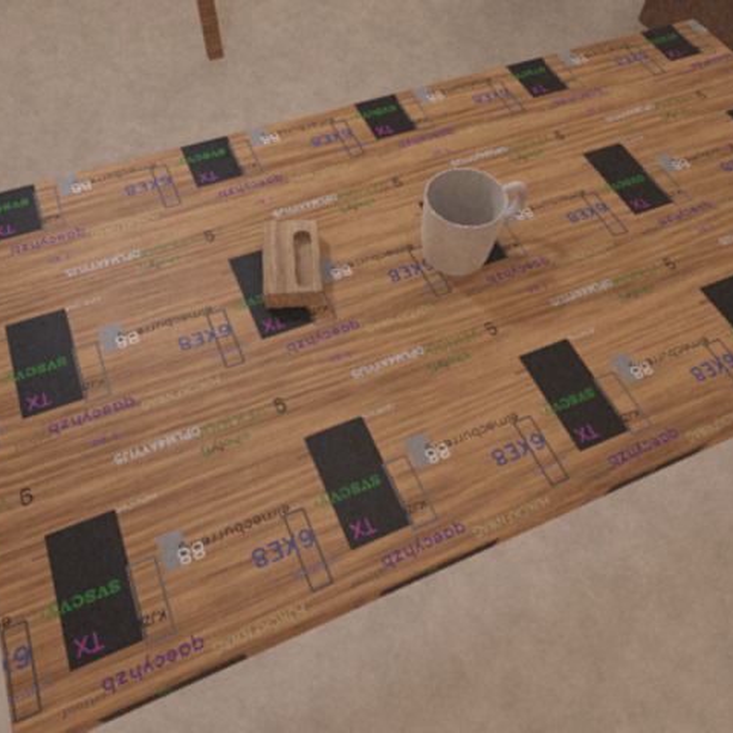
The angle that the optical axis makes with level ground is 59 degrees.
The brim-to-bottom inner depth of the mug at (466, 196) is 3 inches.
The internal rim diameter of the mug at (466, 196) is 3 inches.
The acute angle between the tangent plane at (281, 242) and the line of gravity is 90 degrees.
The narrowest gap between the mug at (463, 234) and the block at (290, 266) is 4 inches.
